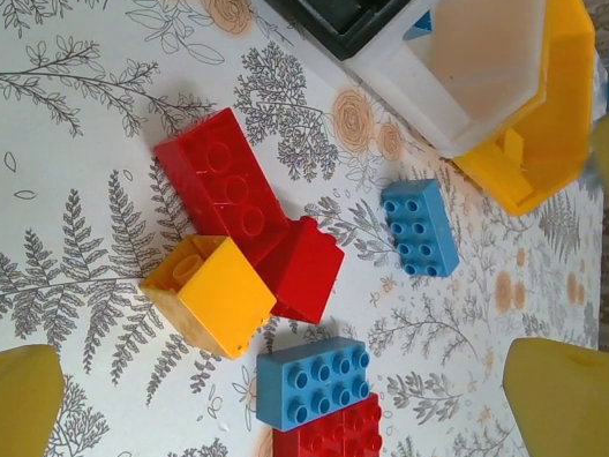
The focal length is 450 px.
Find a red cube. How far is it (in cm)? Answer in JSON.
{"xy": [305, 267], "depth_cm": 20.5}
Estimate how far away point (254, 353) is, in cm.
22.2
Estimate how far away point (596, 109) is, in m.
0.690
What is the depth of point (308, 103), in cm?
25.7
